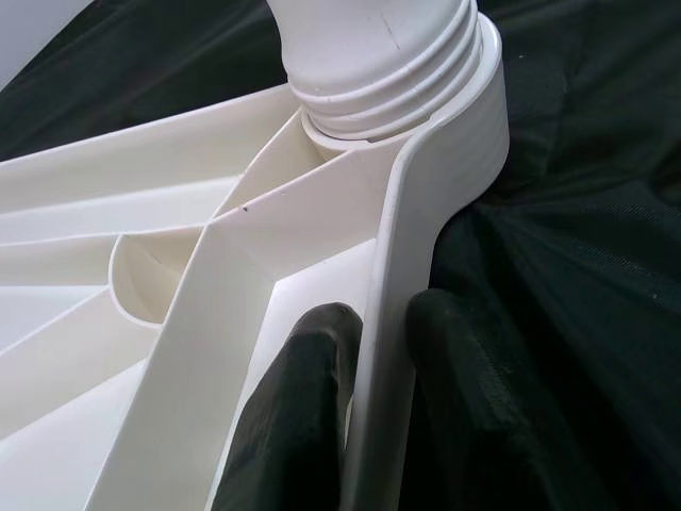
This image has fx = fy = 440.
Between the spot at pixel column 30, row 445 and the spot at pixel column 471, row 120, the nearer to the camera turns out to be the spot at pixel column 471, row 120.
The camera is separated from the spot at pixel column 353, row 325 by 88 mm.
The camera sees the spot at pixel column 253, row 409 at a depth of 65 mm.
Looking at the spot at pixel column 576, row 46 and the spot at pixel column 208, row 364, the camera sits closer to the spot at pixel column 208, row 364.
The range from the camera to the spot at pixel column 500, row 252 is 123 mm.
